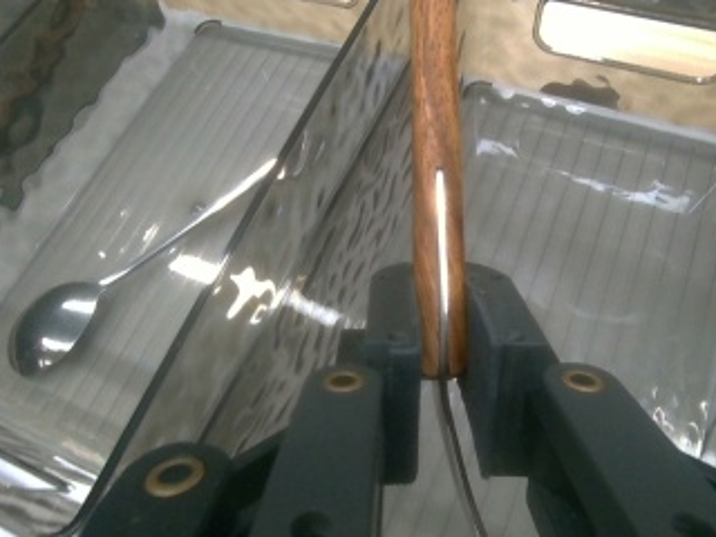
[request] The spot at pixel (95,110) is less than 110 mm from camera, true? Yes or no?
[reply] No
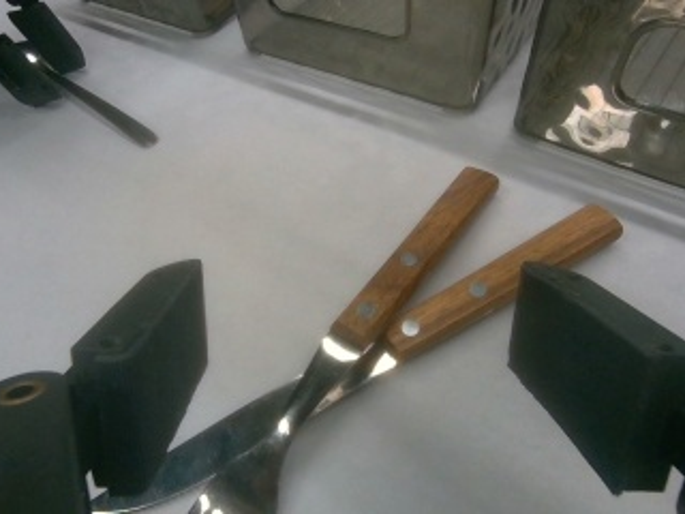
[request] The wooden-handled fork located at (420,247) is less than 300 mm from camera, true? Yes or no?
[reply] Yes
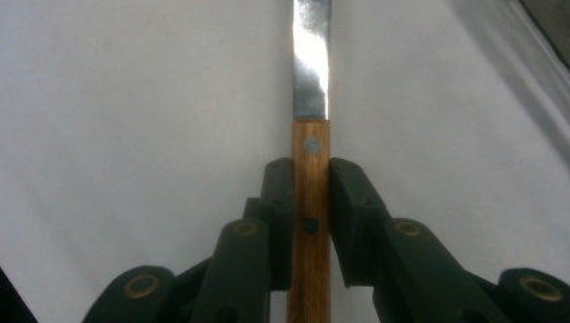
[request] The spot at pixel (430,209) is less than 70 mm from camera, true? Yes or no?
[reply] No
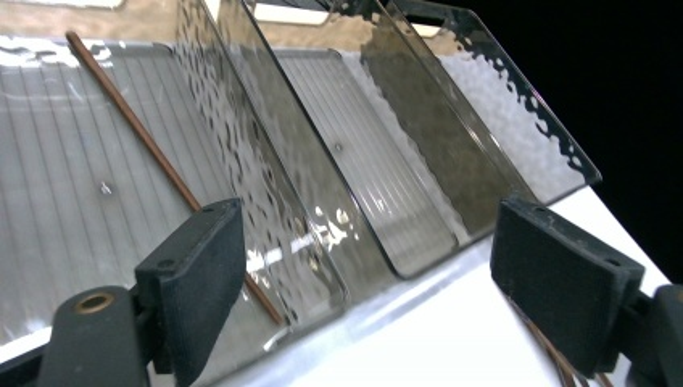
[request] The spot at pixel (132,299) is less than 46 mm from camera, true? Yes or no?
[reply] No
